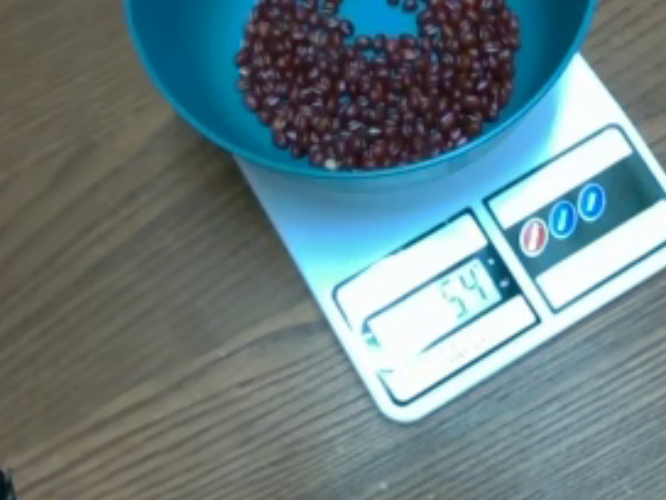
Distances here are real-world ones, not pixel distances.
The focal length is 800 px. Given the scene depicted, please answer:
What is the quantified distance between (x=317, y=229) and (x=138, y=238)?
0.09m

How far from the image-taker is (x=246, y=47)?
13.20 inches

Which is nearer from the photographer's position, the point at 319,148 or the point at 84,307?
the point at 319,148

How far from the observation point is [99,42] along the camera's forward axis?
15.76 inches

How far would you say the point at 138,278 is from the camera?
0.36m

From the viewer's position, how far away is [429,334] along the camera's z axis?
31.9cm

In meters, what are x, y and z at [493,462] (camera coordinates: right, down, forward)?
(0.065, 0.086, 0.319)

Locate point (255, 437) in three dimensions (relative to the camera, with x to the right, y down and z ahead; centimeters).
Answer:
(-3.1, 7.7, 33.6)

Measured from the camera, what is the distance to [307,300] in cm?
34.9

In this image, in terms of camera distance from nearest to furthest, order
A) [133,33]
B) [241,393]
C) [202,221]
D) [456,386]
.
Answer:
[133,33] → [456,386] → [241,393] → [202,221]

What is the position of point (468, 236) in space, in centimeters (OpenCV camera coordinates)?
(5.6, -0.6, 32.4)

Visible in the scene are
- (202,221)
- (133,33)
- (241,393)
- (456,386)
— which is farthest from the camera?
(202,221)

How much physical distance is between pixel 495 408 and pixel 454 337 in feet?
0.12

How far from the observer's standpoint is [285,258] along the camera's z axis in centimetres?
35.5

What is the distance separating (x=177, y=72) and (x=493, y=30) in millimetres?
130

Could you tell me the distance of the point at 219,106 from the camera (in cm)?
31.3

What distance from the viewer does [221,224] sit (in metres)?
0.36

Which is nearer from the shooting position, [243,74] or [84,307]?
[243,74]

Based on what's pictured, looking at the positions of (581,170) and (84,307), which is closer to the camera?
(581,170)

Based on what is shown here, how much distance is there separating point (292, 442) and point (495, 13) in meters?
0.20

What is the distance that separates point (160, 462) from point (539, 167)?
200mm

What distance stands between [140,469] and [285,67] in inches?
6.96

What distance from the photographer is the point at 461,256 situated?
12.72 inches
